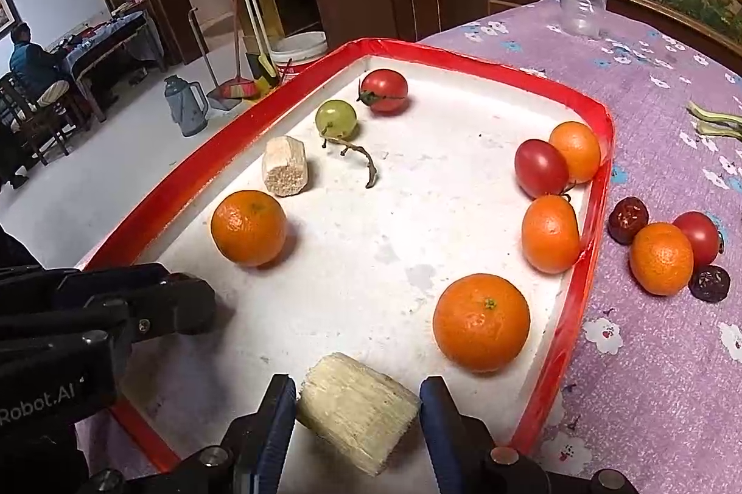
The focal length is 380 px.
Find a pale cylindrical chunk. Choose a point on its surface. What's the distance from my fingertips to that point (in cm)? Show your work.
Where the fingertips would meet: at (357, 392), depth: about 12.9 cm
Pale cylindrical chunk: at (285, 165), depth: about 18.5 cm
Forward = object depth - fingertip depth = 18.5 - 12.9 = 5.6 cm
Right of the fingertips: about -3.7 cm
Down from the fingertips: about -10.0 cm
Straight-line distance = sqrt(forward^2 + right^2 + down^2) = sqrt(5.6^2 + (-3.7)^2 + (-10.0)^2) = 12.0 cm
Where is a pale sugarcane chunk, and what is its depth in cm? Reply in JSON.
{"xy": [360, 409], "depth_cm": 11.0}
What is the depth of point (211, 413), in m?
0.141
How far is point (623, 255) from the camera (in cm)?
16.0
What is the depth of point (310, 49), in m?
1.524
